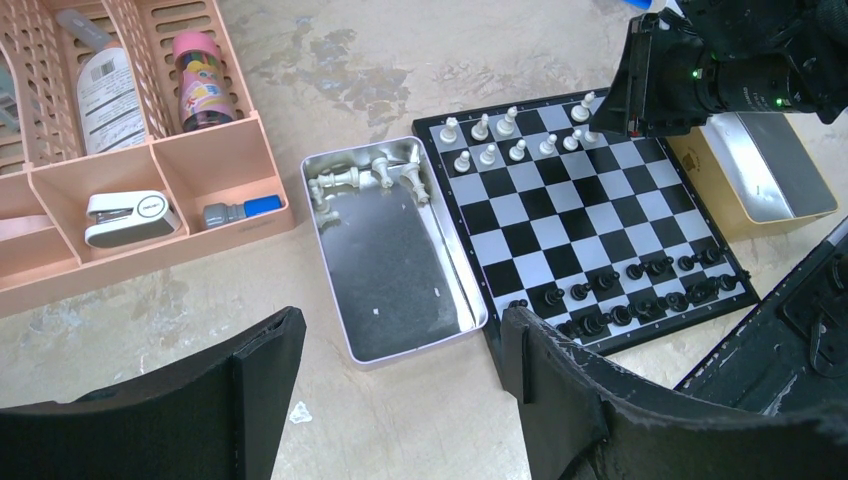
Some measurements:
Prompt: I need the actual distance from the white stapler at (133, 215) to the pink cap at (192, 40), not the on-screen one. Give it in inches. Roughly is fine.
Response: approx. 8 in

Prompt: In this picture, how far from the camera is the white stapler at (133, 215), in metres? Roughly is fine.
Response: approx. 0.34 m

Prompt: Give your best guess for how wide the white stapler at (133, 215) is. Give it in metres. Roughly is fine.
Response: approx. 0.04 m

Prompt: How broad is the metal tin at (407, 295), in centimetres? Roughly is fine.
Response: approx. 12 cm

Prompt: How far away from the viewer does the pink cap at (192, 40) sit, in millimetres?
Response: approx. 420 mm

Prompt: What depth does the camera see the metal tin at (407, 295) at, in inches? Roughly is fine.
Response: approx. 16 in

